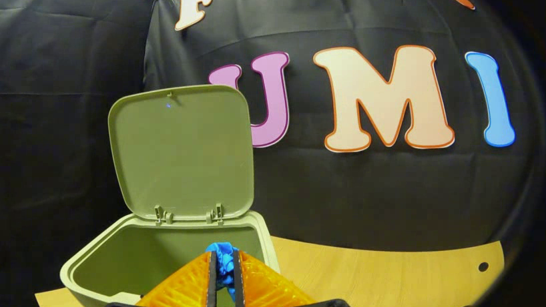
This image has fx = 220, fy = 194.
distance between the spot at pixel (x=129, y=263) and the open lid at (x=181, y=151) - 203 mm.
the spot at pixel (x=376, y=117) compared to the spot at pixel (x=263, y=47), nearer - The spot at pixel (x=376, y=117).
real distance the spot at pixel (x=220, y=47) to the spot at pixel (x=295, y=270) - 825 mm.
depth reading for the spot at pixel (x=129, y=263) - 211 mm.
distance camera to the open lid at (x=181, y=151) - 266 mm.
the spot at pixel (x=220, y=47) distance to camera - 636 mm.
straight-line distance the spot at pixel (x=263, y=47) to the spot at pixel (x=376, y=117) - 395 mm.
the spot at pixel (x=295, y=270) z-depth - 505 mm.
